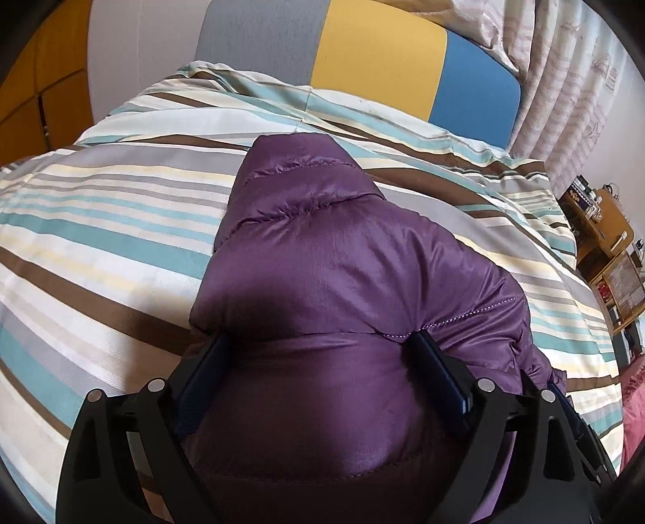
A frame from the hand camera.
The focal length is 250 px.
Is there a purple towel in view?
nope
